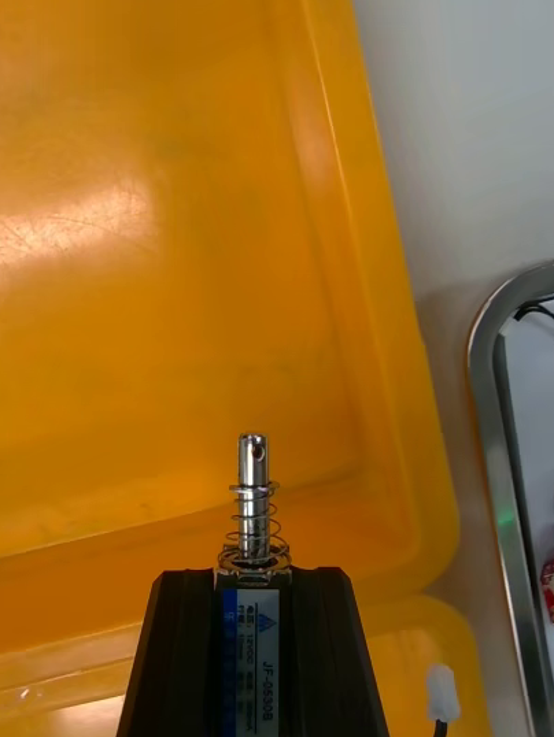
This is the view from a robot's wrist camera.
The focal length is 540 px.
* **measured distance the spot at pixel (136, 206) to the spot at pixel (298, 348) (centimetres):** 9.7
* **measured distance the spot at pixel (19, 682) to the spot at pixel (300, 330) (centimetres):** 18.0
* **measured distance the spot at pixel (166, 122) to the spot at pixel (453, 426) (centimetres):** 19.2
* **the spot at pixel (19, 682)/the spot at pixel (48, 421) farther from lens:** spot at pixel (48, 421)
